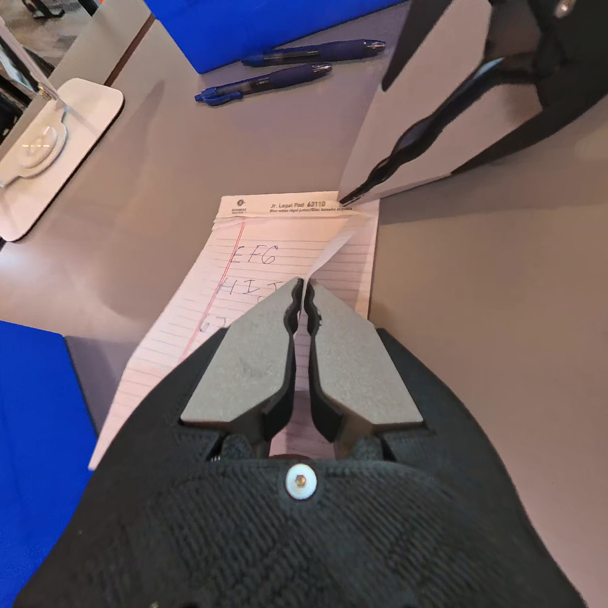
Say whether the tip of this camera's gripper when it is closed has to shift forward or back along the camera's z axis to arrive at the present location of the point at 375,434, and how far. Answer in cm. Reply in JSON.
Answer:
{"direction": "back", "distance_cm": 9.0}

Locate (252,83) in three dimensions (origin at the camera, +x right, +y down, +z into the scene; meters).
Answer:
(-0.048, -0.205, 0.238)

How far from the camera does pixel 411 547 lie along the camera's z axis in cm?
4.2

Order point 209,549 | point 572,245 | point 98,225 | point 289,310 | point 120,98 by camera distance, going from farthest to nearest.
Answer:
1. point 120,98
2. point 98,225
3. point 572,245
4. point 289,310
5. point 209,549

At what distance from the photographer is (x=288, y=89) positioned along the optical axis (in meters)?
0.234

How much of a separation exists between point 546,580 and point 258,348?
77mm

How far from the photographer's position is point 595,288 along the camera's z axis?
0.128m

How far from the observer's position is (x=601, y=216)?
13.6 centimetres

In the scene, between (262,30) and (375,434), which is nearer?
(375,434)

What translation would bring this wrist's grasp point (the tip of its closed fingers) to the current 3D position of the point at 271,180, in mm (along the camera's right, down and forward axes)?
(-26, -87, 58)

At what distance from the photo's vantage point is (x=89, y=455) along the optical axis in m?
0.180

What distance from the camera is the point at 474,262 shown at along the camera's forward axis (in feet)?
0.487

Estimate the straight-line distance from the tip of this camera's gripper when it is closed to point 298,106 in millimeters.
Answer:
175

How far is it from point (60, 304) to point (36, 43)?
14.384ft

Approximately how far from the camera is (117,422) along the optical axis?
0.189 meters

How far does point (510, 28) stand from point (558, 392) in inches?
6.39

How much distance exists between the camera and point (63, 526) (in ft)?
0.472

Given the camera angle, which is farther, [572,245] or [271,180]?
[271,180]

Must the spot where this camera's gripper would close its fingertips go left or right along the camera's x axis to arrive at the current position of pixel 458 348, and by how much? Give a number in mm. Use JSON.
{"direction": "right", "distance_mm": 84}

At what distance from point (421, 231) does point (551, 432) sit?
0.400 feet

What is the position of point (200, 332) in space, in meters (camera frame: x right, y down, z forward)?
(-0.077, 0.022, 0.190)

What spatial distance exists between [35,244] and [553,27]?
0.438 m

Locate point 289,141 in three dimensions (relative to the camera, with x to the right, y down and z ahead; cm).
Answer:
(-1.2, -13.8, 21.6)

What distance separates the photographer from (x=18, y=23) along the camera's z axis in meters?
2.950

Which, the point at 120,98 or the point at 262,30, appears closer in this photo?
the point at 262,30

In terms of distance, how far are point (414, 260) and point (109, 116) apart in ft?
1.284

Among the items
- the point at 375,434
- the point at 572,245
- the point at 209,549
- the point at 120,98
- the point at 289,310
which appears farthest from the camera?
the point at 120,98
